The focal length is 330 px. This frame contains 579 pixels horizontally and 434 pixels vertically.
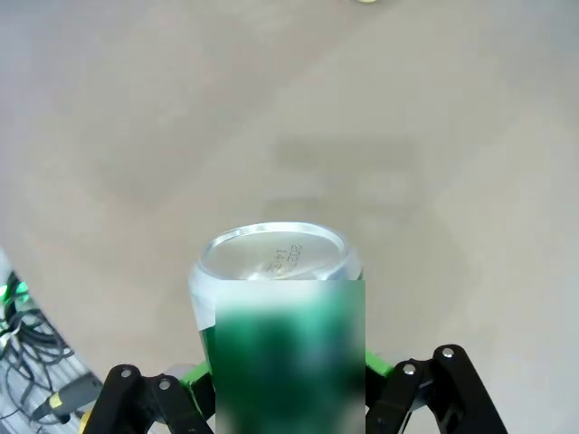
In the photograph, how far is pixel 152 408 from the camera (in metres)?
0.098

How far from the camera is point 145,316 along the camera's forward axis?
8.62 inches

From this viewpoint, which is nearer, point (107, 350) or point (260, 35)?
point (260, 35)

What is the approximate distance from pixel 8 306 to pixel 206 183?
37.5 cm

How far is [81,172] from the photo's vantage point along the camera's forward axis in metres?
0.204

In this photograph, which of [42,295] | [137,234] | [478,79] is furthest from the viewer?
[42,295]

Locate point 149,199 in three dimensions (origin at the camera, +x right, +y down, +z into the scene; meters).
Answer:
(-0.090, -0.016, 0.202)

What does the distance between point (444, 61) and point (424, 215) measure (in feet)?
0.322

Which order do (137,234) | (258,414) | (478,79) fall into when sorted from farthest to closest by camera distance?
(137,234) > (478,79) > (258,414)

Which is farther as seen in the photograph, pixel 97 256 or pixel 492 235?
pixel 97 256

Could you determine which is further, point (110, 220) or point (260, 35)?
point (110, 220)

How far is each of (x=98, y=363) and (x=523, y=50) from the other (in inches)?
16.20

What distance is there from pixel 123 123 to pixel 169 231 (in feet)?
0.265

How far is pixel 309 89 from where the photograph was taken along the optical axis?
0.593 ft

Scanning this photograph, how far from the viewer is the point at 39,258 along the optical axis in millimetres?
221

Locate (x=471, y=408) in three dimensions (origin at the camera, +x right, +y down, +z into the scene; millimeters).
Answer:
(56, 56, 77)

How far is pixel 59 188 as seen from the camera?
0.682 ft

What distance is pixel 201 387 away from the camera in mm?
106

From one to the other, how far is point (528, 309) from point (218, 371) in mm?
223

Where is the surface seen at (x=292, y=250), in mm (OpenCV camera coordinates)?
(2, 9, 106)

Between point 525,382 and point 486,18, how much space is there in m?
0.283

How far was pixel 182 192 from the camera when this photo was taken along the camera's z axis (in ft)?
0.653

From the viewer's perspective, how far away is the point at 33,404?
419mm
